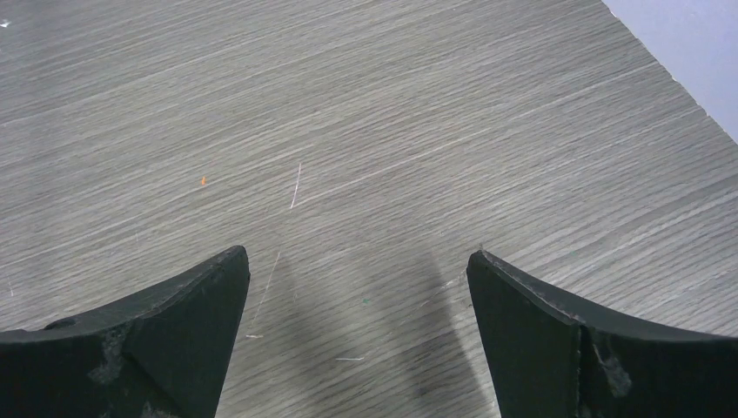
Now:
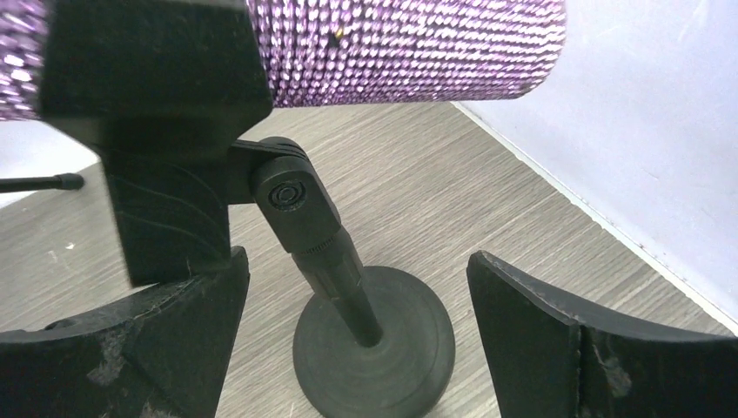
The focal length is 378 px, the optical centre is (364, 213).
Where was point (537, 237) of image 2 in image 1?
[620, 111]
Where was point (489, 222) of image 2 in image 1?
[562, 83]
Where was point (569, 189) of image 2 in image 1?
[673, 62]
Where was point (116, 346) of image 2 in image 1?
on the gripper
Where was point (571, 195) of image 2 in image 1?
[674, 70]
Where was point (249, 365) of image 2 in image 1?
[229, 198]
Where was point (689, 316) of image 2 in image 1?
out of view
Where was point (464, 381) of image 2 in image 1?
hidden
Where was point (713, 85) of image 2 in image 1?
out of view
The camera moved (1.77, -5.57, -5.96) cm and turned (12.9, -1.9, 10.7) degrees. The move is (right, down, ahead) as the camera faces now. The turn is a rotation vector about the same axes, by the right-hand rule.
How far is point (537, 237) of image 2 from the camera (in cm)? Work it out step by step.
Match in image 1: (620, 111)
Lens distortion: small
With the camera's turn undone = (620, 111) rotated by (-12.9, 1.9, -10.7) degrees = (611, 152)
Disparity in y = 152 - 237 = -85 px
Pixels from centre = 152 - 213 = -61 px
Depth = (focal length * move down - pixels from centre * move ahead) / disparity = (378 * (-5.57) - (-61) * (-5.96)) / (-85) = (-2105.46 - 363.56) / (-85) = -2469.02 / (-85) = 29.0 cm
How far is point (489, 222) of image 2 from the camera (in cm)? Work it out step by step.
Match in image 1: (562, 83)
Lens distortion: small
With the camera's turn undone = (562, 83) rotated by (-12.9, 1.9, -10.7) degrees = (547, 137)
Disparity in y = 137 - 222 = -85 px
Pixels from centre = 137 - 213 = -76 px
Depth = (focal length * move down - pixels from centre * move ahead) / disparity = (378 * (-5.57) - (-76) * (-5.96)) / (-85) = (-2105.46 - 452.96) / (-85) = -2558.42 / (-85) = 30.1 cm
